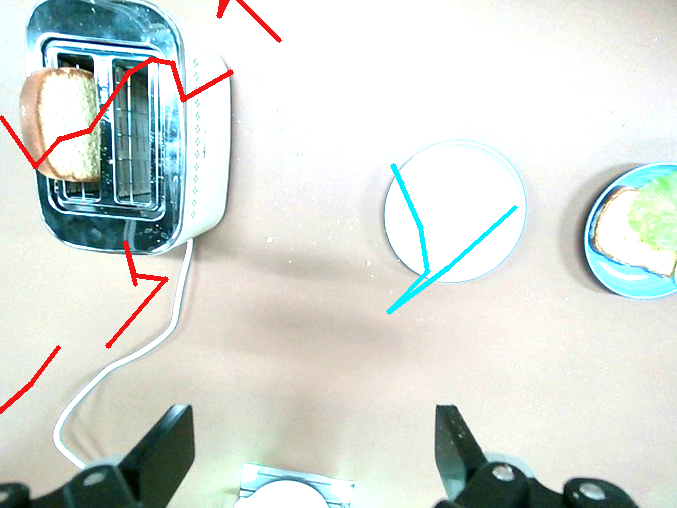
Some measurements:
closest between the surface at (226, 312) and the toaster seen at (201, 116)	toaster seen at (201, 116)
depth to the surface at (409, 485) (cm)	70.7
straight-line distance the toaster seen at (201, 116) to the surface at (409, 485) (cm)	66.6
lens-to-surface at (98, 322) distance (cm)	64.0
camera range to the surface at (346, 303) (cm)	63.0
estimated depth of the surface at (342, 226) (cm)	60.3
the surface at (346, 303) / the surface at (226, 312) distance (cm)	18.6
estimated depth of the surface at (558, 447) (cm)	68.6
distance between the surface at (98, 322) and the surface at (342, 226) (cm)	41.4
